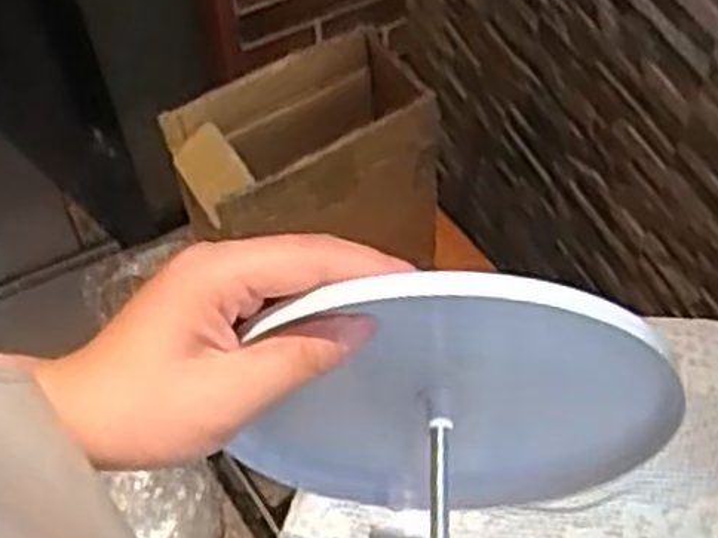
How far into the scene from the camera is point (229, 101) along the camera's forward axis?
0.901 meters

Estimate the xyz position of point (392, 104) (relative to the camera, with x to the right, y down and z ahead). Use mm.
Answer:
(29, -142, 895)

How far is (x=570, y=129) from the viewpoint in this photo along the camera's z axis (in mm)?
1057

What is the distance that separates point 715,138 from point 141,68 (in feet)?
2.590

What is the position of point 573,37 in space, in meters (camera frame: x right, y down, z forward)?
(0.201, -0.217, 0.969)

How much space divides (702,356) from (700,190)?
0.220 m

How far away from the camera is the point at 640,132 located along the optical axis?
0.926 meters

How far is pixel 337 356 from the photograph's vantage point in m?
0.396

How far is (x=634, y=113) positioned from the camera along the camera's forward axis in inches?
36.36

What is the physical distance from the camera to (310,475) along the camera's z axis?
0.508 meters

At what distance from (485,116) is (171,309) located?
100.6 cm

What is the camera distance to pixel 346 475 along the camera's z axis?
0.518 m

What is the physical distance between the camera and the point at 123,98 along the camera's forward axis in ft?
4.627

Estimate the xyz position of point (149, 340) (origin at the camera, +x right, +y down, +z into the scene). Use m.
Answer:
(-0.073, 0.024, 0.376)

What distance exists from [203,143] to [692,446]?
0.479 m

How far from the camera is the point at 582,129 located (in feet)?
3.339

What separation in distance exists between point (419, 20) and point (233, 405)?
99.5 cm
